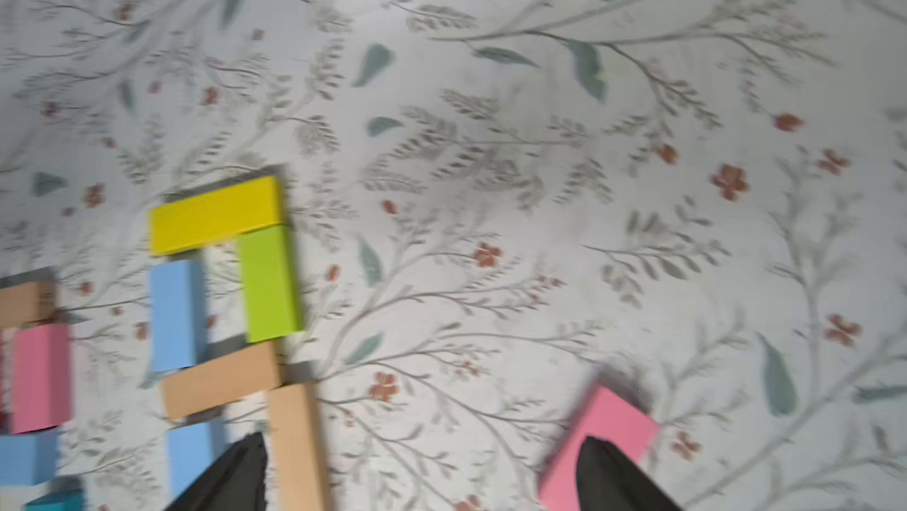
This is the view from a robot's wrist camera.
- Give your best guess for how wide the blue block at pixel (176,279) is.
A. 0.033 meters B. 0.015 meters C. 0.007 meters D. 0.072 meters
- A
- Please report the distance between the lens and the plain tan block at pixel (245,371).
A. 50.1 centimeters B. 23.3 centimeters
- B
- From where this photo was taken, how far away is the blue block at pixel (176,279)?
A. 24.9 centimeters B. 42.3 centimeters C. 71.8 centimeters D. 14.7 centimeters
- A
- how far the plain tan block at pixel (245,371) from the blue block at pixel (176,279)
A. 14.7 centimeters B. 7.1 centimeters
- B
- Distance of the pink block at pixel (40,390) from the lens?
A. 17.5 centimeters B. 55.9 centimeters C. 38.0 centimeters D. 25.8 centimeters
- D
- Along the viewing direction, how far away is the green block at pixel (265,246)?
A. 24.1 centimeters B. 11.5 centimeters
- A
